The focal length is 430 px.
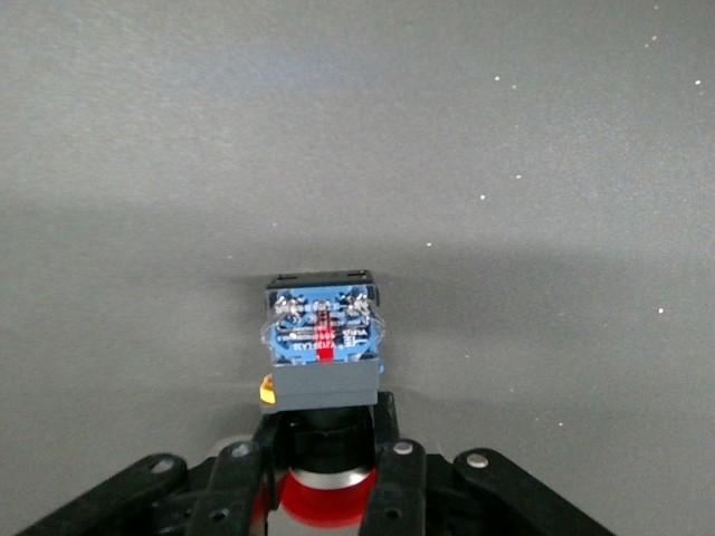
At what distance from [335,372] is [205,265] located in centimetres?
6.2

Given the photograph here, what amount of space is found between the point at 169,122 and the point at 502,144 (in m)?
0.114

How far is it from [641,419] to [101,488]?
7.50 inches

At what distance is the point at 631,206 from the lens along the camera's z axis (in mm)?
157

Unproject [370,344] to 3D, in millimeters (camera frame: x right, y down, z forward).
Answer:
(3, 22, 133)

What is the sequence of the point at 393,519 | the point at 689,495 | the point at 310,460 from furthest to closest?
the point at 689,495, the point at 310,460, the point at 393,519

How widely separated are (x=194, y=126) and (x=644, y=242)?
166mm

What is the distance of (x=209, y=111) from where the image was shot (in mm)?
144

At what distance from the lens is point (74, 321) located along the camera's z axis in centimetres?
15.5

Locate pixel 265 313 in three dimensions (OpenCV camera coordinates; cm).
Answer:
(-3.5, 1.5, 15.8)

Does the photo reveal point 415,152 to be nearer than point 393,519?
No

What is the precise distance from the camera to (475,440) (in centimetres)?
17.2

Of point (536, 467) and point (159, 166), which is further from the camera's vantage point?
point (536, 467)

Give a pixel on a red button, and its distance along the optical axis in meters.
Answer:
(329, 508), 0.136 meters

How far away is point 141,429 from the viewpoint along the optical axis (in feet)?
0.539

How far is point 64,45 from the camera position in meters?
0.138

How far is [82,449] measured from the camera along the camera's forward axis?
6.48 inches

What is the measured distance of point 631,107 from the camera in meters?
0.150
